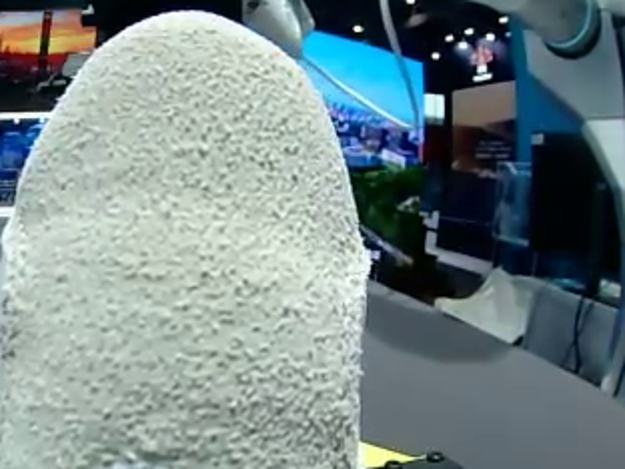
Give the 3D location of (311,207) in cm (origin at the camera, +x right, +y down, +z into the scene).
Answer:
(0.0, -0.4, 6.9)

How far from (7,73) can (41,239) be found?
20.370 ft

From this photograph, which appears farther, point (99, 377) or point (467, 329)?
point (467, 329)

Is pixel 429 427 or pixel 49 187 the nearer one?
pixel 49 187

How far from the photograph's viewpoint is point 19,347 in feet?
0.16

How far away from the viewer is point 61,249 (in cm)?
5.4

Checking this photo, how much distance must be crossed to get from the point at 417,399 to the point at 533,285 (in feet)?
3.47

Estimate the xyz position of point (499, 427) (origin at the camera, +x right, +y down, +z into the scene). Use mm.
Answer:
(114, 100, 207)

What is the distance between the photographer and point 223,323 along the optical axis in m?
0.06

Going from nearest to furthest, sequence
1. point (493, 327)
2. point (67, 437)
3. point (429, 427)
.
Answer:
point (67, 437) → point (429, 427) → point (493, 327)

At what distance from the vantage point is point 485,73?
15.678 feet

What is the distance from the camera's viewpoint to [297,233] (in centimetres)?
6.6

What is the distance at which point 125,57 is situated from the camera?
0.06 meters

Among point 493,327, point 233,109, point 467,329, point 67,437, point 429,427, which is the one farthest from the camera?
point 493,327

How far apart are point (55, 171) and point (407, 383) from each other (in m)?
0.25

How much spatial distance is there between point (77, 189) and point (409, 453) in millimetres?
178

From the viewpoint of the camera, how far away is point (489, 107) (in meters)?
4.78

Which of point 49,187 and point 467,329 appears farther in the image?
point 467,329

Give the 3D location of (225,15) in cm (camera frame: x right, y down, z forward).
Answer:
(-3.2, -10.0, 17.2)

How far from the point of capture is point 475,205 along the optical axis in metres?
4.99

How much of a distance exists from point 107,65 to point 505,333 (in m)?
2.09

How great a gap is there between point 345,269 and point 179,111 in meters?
0.04

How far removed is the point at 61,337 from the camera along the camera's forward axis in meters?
0.05
